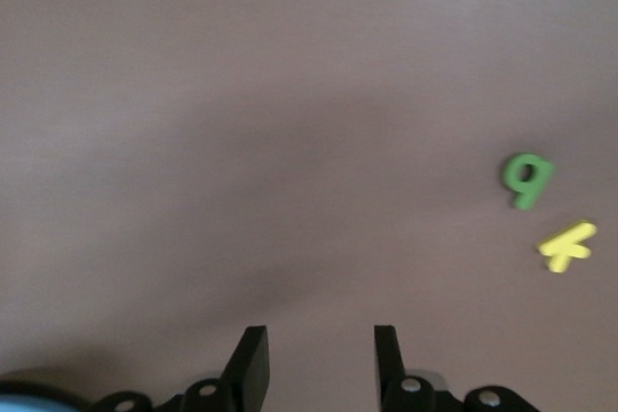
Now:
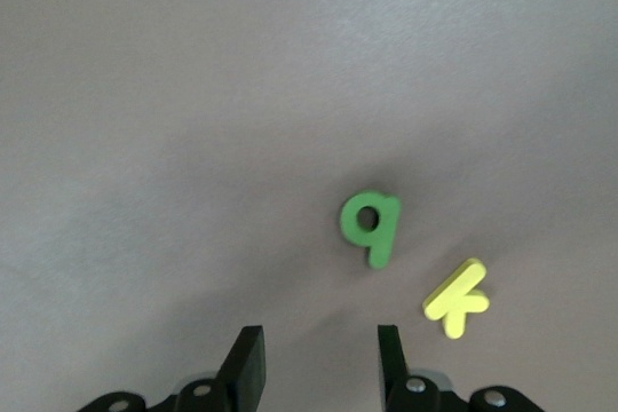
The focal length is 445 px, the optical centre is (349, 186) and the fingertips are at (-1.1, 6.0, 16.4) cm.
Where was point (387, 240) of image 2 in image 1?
[535, 191]
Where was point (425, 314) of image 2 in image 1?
[538, 250]
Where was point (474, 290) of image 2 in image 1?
[580, 242]
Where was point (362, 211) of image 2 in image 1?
[522, 166]
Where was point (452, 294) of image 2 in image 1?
[562, 241]
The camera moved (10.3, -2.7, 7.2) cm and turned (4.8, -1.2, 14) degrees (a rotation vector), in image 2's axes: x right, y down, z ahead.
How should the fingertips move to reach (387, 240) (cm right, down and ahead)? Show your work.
Same point in image 1: (535, 191)
Lens distortion: small
Corrected for the turn = (535, 191) rotated by (-4.8, 1.2, -14) degrees = (546, 181)
Disparity in x = 546 - 387 = 159 px
Pixels from centre = 546 - 349 = 197 px
Depth = (focal length × move right - pixels from centre × move ahead) / disparity = (445 × 10.3 - 197 × 7.2) / 159 = (4583.5 - 1418.4) / 159 = 3165.1 / 159 = 19.9 cm
Right of the camera = (x - centre x) × depth / focal length = (387 - 349) × 19.9 / 445 = 1.7 cm
Down from the camera = (y - centre y) × depth / focal length = (240 - 186) × 19.9 / 445 = 2.4 cm
From the fingertips = (right, down, depth) - fingertips = (1.7, 2.4, 19.9) - (-1.1, 6.0, 16.4) = (2.8, -3.6, 3.5) cm
Between the fingers? no
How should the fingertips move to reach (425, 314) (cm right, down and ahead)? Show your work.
Same point in image 1: (538, 250)
Lens distortion: small
Corrected for the turn = (538, 250) rotated by (-4.8, 1.2, -14) degrees = (566, 239)
Disparity in x = 566 - 425 = 141 px
Pixels from centre = 566 - 349 = 217 px
Depth = (focal length × move right - pixels from centre × move ahead) / disparity = (445 × 10.3 - 217 × 7.2) / 141 = (4583.5 - 1562.4) / 141 = 3021.1 / 141 = 21.4 cm
Right of the camera = (x - centre x) × depth / focal length = (425 - 349) × 21.4 / 445 = 3.7 cm
Down from the camera = (y - centre y) × depth / focal length = (314 - 186) × 21.4 / 445 = 6.2 cm
From the fingertips = (right, down, depth) - fingertips = (3.7, 6.2, 21.4) - (-1.1, 6.0, 16.4) = (4.8, 0.2, 5.0) cm
Between the fingers? no
